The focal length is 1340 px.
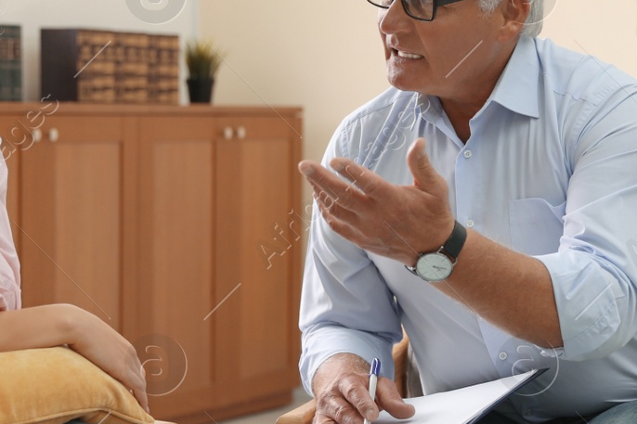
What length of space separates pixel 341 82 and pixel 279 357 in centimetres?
96

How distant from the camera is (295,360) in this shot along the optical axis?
4367mm

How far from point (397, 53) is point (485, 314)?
42 centimetres

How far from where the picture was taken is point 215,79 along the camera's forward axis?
4587 mm

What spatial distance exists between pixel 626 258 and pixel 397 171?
37cm

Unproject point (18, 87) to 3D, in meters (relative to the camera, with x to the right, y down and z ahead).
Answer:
(-0.84, -0.35, 3.76)

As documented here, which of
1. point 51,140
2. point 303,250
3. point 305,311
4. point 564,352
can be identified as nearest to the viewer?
point 564,352

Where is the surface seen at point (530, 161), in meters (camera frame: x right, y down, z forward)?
(0.27, -0.06, 1.71)

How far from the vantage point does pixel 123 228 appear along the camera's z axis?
379cm

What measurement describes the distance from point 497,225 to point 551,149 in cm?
12

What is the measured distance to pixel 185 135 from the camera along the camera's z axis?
3966 millimetres

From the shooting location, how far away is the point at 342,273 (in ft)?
5.86

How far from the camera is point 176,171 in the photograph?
395 cm

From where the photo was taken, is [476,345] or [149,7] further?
[149,7]

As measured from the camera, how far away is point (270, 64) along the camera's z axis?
470cm

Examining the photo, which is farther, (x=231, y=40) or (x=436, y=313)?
(x=231, y=40)

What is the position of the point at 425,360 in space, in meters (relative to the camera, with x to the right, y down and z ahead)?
(0.14, 0.20, 1.79)

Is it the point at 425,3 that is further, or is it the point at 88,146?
the point at 88,146

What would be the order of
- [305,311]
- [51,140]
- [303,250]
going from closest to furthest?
[305,311] < [51,140] < [303,250]

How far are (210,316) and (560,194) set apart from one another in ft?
8.06

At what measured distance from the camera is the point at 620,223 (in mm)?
1571

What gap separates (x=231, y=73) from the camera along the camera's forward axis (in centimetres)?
475

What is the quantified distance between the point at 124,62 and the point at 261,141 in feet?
1.78
